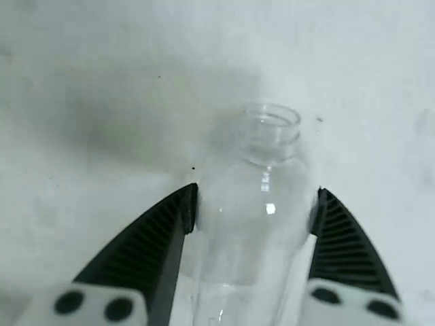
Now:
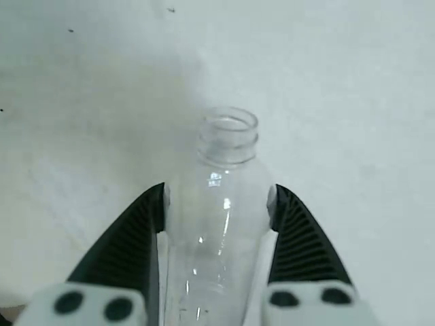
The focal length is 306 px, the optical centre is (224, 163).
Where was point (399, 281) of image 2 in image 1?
out of view
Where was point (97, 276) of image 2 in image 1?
on the gripper
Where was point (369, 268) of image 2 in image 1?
out of view
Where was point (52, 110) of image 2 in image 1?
[255, 179]
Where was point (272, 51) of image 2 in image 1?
out of view
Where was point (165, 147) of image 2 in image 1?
hidden
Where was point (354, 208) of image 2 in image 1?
out of view
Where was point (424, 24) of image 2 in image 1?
out of view
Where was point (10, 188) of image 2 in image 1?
hidden
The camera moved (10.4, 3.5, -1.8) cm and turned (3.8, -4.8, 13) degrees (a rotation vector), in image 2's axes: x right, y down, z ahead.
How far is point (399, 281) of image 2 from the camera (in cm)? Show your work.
In image 1: out of view, so can't triangulate
Depth ≈ 18.0 cm
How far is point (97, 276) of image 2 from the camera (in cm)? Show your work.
In image 1: it moves with the camera, so can't triangulate
Depth ≈ 8.3 cm
